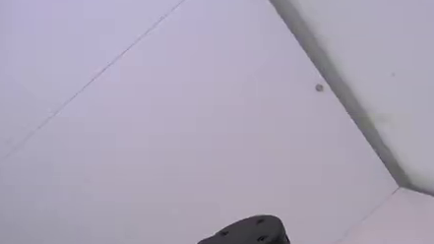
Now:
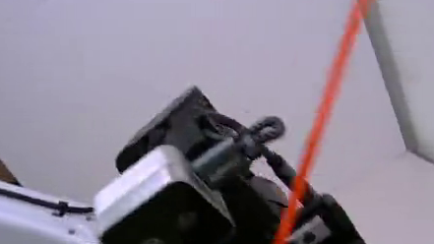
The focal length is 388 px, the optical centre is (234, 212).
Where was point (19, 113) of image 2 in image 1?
[27, 234]
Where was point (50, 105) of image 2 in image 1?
[55, 220]
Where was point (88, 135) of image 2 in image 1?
[94, 240]
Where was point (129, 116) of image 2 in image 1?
[129, 214]
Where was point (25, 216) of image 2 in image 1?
out of view
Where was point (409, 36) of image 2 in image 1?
[370, 87]
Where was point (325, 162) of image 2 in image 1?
[323, 215]
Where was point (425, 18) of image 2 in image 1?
[379, 70]
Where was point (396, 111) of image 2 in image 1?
[378, 153]
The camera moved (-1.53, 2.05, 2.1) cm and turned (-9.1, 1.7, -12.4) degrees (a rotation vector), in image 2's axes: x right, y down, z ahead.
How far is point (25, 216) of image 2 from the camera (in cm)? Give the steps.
Match in image 1: out of view, so can't triangulate
Depth by eye ≈ 27.3 cm
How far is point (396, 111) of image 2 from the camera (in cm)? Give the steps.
Match in image 1: (378, 153)
Lens distortion: small
Without the rotation = (378, 153) rotated by (9.1, -1.7, 12.4) degrees = (385, 122)
Shift in x = 385 − 396 = -11 px
Pixels from centre = 385 − 234 = 151 px
Depth = (focal length × move right − pixels from centre × move ahead) / shift = (388 × (-1.53) − 151 × 2.1) / (-11) = (-593.64 − 317.1) / (-11) = -910.74 / (-11) = 82.8 cm
